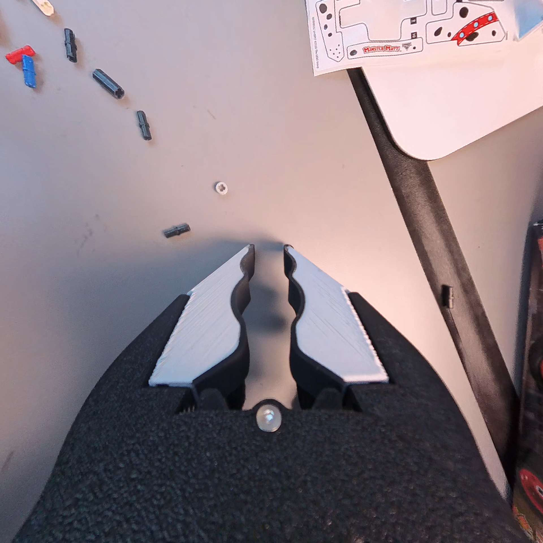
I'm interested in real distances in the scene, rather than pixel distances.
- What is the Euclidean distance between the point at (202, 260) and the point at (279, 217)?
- ~6.1 centimetres
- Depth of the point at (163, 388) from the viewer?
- ~6.2 centimetres
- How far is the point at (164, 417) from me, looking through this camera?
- ~5.5 centimetres
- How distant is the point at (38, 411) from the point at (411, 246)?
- ~28.0 centimetres
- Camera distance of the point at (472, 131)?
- ~16.1 centimetres
